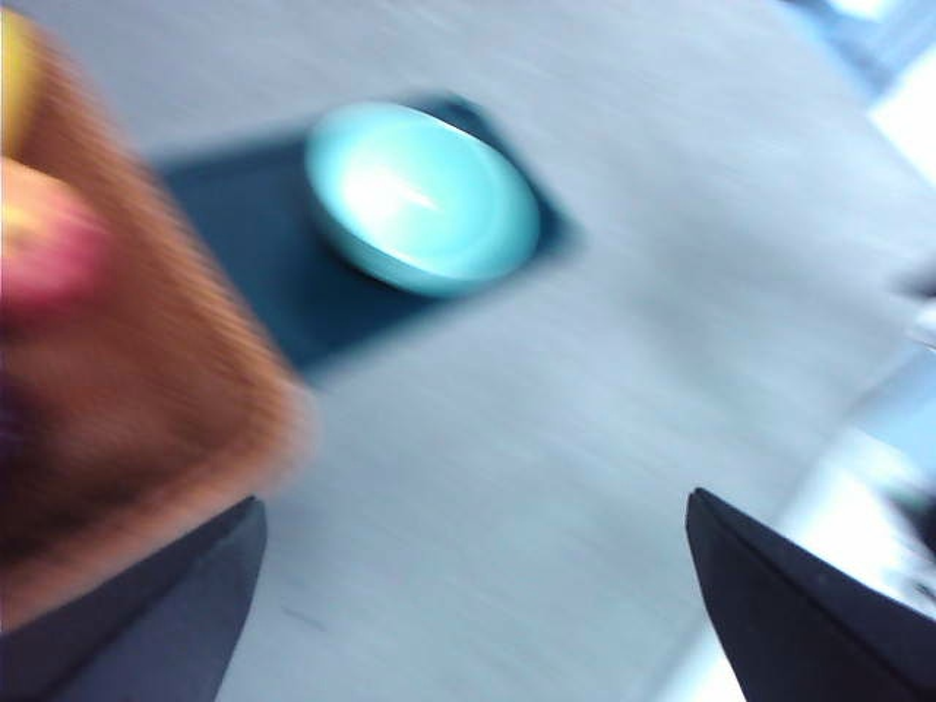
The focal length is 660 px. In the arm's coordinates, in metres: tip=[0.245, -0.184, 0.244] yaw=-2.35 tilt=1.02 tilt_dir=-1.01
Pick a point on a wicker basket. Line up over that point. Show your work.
Wicker basket: at (157, 391)
Where the gripper would land: (311, 696)
Gap right in the image ≈ -0.093 m
Gap up in the image ≈ 0.124 m
Image right, in the arm's axes = (cos(yaw), sin(yaw)) = (cos(-2.35), sin(-2.35)) = (-0.703, -0.711)
Image up, in the arm's axes = (-sin(yaw), cos(yaw)) = (0.711, -0.703)
Move = gap right × image right + gap up × image up = -0.093 × (-0.703, -0.711) + 0.124 × (0.711, -0.703) = (0.154, -0.021) m
New position = tip + move = (0.245, -0.184) + (0.154, -0.021) = (0.399, -0.205) m
Length of the move = √(0.154² + (-0.021)²) = 0.155 m
Already lined up (within 0.02 m)? 0.155 ≥ 0.02, so no
